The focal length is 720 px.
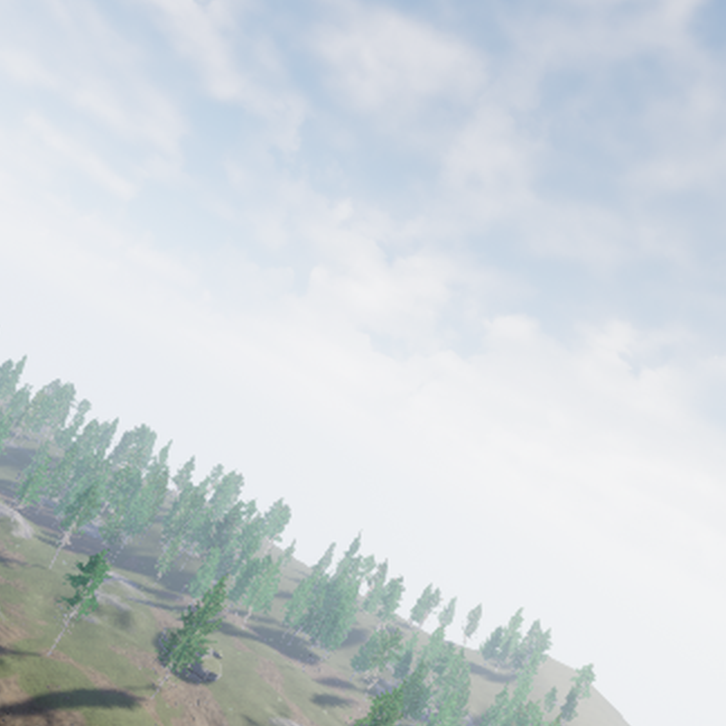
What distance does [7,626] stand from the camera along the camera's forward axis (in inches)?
3040

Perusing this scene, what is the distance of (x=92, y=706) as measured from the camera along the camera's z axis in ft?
233

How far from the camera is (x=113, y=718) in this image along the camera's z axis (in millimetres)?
71269

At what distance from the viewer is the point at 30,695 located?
68.0 meters

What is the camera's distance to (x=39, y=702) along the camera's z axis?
68.0m
